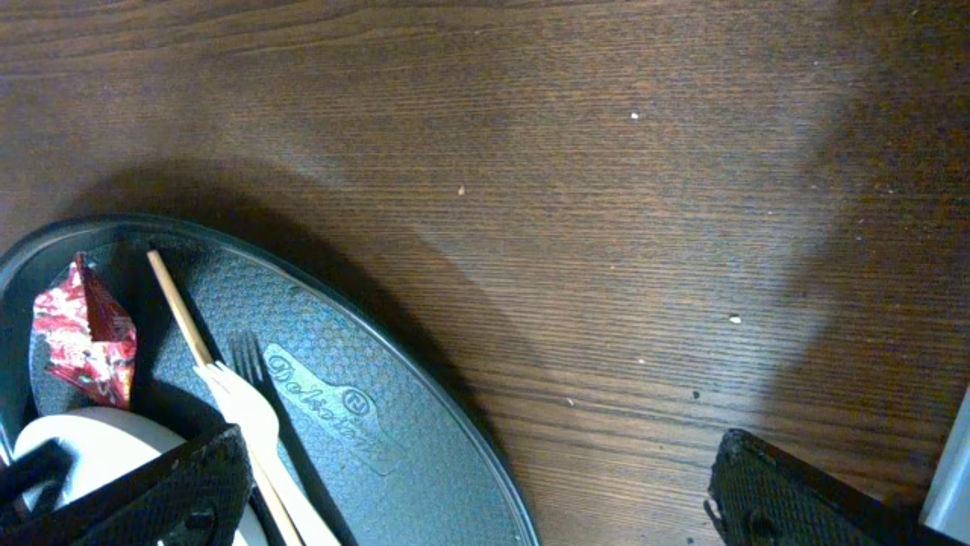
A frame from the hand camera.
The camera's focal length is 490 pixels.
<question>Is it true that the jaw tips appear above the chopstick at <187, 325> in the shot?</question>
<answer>Nope</answer>
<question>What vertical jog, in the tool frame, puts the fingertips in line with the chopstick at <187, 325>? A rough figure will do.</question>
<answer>6 cm down</answer>
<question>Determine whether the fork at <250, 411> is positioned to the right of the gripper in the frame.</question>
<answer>Nope</answer>
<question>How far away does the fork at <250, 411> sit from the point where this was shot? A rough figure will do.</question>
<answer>Approximately 25 cm</answer>
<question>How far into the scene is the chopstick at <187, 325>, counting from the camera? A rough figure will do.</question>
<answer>Approximately 25 cm</answer>
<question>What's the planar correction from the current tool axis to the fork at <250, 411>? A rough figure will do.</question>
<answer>12 cm left, 10 cm down</answer>
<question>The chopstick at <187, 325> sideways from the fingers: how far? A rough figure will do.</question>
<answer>15 cm left</answer>
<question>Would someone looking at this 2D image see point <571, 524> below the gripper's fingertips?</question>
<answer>Yep</answer>
